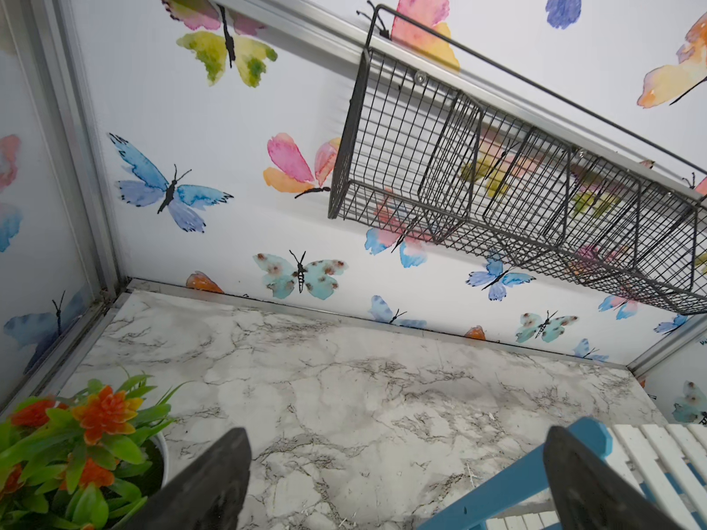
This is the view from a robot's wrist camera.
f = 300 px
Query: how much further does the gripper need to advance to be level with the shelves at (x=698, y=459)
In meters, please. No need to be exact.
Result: roughly 0.07 m
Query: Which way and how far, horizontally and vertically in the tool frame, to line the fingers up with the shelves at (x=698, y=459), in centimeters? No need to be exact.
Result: 23 cm right, then 13 cm down
